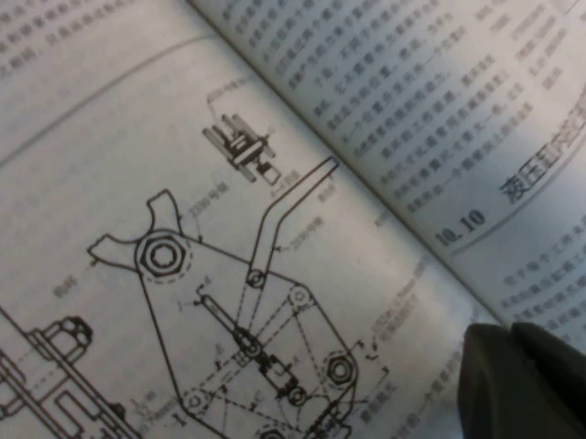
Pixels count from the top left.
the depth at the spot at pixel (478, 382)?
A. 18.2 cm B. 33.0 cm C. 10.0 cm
C
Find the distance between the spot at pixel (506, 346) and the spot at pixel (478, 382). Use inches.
0.3 in
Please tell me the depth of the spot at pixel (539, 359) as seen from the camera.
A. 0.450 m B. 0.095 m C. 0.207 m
B
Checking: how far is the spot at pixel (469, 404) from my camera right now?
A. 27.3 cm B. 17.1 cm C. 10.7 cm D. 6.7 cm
C
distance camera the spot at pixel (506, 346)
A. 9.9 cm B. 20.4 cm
A
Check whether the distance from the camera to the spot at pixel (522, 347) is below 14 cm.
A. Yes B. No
A
